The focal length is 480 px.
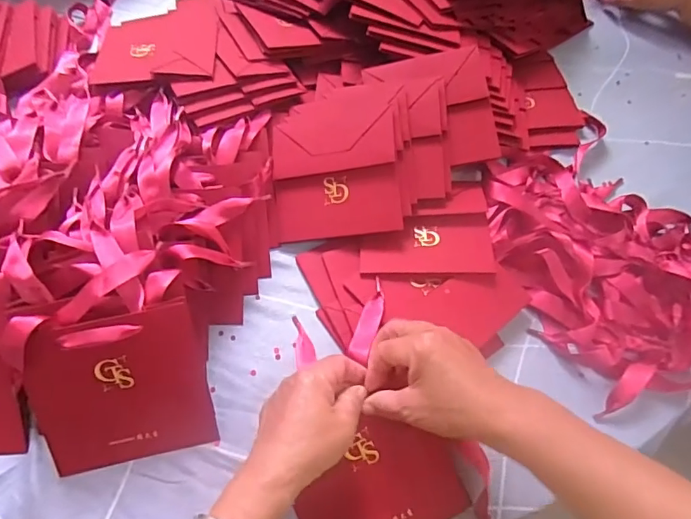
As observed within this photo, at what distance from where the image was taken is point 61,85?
58.3 centimetres

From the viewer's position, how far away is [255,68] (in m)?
0.59

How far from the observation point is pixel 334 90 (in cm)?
60.3

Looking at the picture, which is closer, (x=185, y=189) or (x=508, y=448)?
(x=508, y=448)

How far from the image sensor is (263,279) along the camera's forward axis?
20.61 inches

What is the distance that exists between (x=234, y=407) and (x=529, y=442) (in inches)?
10.64

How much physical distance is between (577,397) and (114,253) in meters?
0.45

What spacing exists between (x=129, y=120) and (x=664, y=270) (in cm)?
60.7

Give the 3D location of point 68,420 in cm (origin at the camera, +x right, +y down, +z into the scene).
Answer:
(-24.1, 14.0, 41.8)

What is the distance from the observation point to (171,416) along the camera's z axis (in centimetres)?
43.1

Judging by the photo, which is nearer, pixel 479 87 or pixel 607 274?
pixel 607 274

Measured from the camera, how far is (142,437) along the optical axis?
434mm

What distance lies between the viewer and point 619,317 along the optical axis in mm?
509

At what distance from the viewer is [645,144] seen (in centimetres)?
64.5

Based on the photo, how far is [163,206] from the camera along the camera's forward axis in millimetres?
465

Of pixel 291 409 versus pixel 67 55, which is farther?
pixel 67 55

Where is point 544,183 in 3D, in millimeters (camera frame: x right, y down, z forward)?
(244, -93, 591)

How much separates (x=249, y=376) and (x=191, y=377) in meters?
0.06

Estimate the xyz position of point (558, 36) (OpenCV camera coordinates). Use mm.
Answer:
(333, -348, 753)

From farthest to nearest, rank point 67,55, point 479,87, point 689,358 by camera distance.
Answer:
1. point 67,55
2. point 479,87
3. point 689,358

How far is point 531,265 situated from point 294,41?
0.40 m

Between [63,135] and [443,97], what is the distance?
420 millimetres

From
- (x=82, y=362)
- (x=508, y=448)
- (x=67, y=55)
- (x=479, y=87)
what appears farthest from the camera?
(x=67, y=55)
